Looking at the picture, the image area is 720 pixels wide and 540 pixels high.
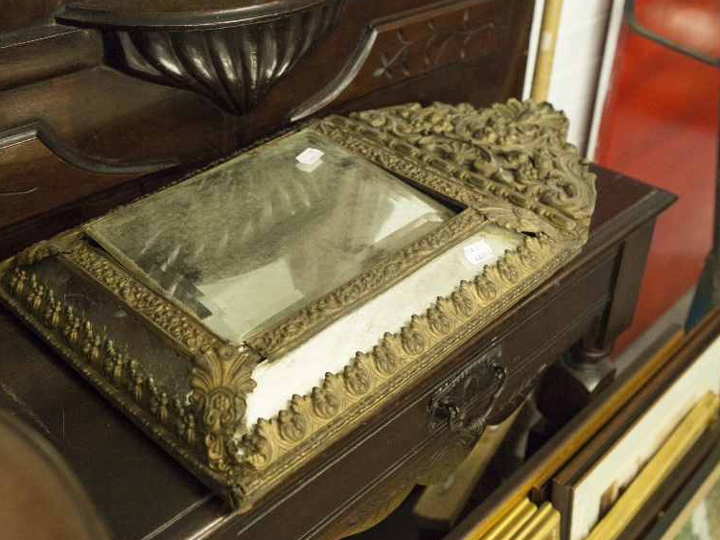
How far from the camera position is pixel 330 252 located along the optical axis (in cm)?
82

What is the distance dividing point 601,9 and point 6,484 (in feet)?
4.99

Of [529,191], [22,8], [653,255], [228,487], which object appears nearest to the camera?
[228,487]

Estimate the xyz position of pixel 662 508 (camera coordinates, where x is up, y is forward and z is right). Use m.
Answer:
(-0.38, 1.24, 0.49)

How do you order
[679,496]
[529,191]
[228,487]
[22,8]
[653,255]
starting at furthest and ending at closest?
1. [653,255]
2. [679,496]
3. [529,191]
4. [22,8]
5. [228,487]

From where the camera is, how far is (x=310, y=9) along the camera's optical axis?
807 mm

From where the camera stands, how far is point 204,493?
65cm

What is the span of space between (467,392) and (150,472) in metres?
0.36

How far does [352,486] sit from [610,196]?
1.83ft

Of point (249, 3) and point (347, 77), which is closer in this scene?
point (249, 3)

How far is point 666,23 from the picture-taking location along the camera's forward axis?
5.20ft

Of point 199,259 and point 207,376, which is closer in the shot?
point 207,376

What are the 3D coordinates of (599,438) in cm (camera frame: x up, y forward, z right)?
(-24, 108, 34)

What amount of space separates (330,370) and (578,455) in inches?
20.2

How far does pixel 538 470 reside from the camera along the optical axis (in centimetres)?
100

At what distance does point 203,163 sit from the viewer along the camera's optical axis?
1.01m

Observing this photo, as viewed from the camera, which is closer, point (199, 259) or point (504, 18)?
point (199, 259)

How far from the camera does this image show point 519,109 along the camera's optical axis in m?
1.14

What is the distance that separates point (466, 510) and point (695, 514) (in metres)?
0.39

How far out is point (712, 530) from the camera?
1.38 m

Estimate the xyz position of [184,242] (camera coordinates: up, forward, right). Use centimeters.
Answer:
(3, 82, -19)

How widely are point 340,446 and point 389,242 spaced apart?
0.76 ft

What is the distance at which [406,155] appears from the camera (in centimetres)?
101
